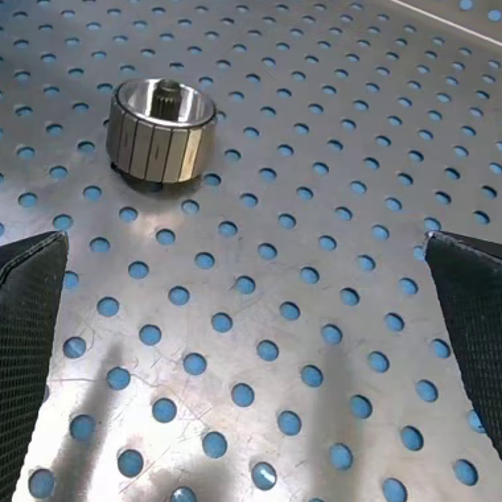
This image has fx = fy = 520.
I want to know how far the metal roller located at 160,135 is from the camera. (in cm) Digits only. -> 16.7
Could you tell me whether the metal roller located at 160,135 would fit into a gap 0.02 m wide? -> No.
